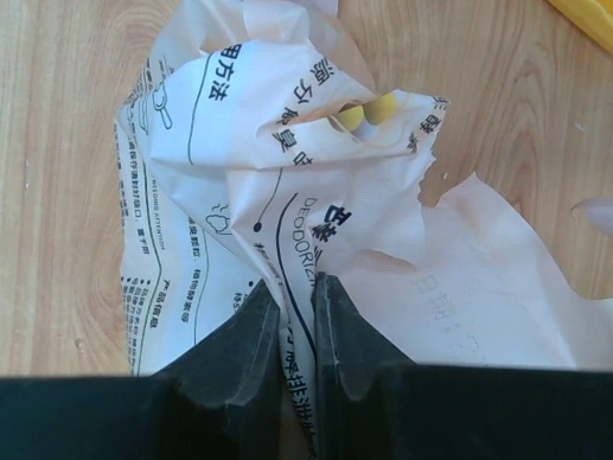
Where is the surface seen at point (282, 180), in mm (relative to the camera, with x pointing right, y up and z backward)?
(-5, 11, -116)

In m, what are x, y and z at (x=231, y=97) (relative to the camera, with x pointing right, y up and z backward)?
(-0.016, 0.028, -0.109)

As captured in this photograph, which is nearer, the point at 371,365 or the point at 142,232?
the point at 371,365

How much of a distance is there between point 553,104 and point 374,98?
216mm

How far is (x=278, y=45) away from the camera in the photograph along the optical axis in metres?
0.11

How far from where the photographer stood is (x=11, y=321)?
0.24m

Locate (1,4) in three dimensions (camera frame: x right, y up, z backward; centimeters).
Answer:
(-13.8, 10.2, -22.5)

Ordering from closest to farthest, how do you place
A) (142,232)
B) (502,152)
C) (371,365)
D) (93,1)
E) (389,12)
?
(371,365)
(142,232)
(93,1)
(389,12)
(502,152)

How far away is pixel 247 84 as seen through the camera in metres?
0.11

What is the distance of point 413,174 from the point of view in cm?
13.5

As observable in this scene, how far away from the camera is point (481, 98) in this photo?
0.918ft

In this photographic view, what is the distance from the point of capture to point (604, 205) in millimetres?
303

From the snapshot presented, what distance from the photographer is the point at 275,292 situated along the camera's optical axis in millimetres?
119

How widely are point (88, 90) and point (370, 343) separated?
0.20 m

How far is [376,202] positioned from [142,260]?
0.09 m

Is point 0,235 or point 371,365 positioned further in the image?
point 0,235

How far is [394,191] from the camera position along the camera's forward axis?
0.14 m

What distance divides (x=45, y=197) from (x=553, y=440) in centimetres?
24.9

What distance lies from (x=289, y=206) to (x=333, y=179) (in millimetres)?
13

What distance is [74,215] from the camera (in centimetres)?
24.0

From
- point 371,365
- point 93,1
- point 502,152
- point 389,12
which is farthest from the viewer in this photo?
point 502,152

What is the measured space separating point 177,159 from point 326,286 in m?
0.05

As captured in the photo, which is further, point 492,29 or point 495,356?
point 492,29
